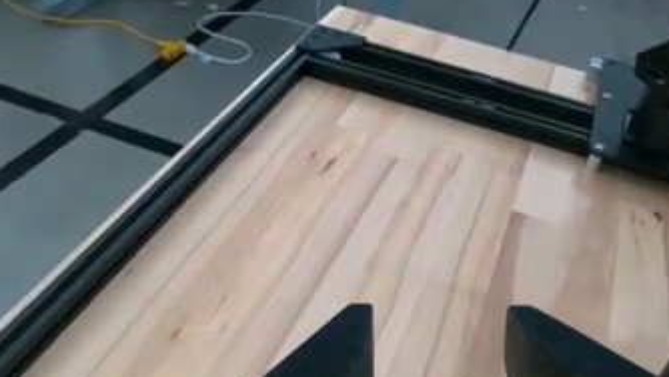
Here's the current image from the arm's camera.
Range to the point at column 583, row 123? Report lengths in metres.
0.653 metres.

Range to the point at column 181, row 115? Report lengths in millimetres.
2113 millimetres.

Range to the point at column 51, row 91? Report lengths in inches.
85.1 inches.

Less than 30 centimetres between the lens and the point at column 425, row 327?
No.

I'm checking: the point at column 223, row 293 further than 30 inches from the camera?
No.

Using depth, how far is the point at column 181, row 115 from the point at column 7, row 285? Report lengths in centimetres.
79.0 centimetres.

